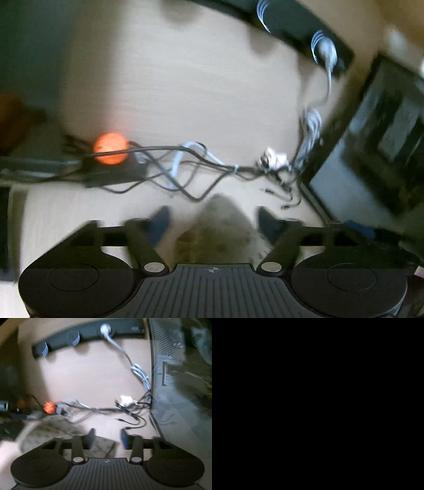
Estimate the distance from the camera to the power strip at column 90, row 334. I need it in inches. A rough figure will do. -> 11 inches
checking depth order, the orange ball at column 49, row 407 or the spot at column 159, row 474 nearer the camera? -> the spot at column 159, row 474
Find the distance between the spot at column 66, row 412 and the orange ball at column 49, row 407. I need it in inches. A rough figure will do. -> 3 inches
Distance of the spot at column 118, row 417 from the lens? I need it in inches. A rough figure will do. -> 15 inches
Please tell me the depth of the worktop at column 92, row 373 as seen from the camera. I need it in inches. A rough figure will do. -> 15 inches
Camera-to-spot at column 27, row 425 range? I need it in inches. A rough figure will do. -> 15 inches
